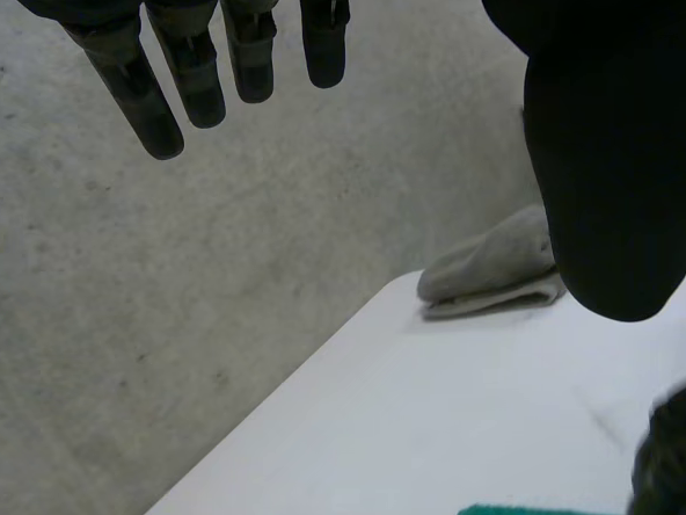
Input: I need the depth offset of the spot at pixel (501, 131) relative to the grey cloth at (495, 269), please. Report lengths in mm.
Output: 883 mm.
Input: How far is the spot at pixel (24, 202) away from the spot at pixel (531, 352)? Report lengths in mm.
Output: 620 mm.
